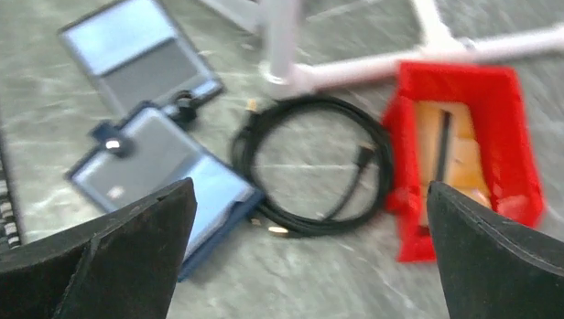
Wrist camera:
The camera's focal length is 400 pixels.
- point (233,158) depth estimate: 403 mm
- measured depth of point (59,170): 400 mm
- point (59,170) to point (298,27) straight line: 286 mm
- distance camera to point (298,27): 451 mm
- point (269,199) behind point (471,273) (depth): 281 mm
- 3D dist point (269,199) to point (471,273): 288 mm
